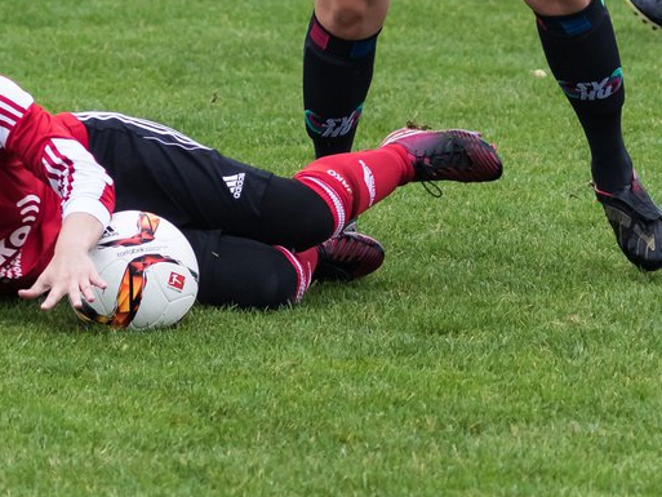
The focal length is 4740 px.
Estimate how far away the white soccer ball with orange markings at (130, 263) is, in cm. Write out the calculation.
Edge pixels: (77, 310), (190, 310)
Real size ~ 23.0 cm
Size in the image = 190 - 77 = 113 px
Distance from the camera = focal length * real size / size in the image = 4740 * 23.0 / 113 = 964.8 cm
